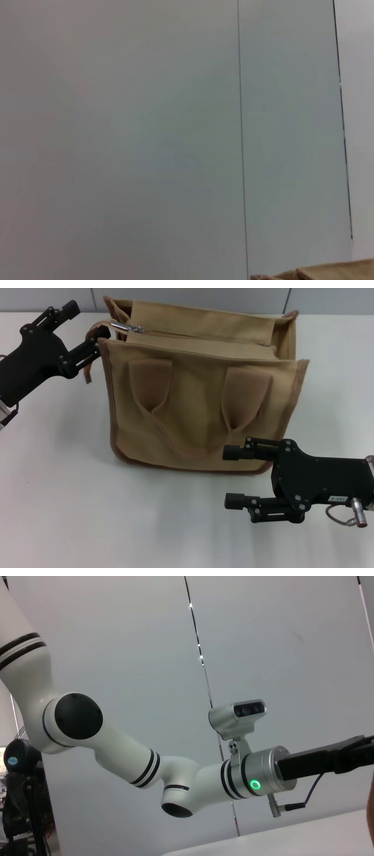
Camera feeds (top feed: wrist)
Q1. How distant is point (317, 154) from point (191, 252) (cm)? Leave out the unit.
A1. 41.2

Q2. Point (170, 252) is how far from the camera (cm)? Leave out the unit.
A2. 48.2

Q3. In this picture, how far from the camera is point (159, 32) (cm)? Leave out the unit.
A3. 49.0

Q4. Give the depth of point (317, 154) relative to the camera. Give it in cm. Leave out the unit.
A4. 77.9

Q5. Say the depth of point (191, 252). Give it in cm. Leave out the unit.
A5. 50.6

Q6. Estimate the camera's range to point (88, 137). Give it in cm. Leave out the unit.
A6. 41.9

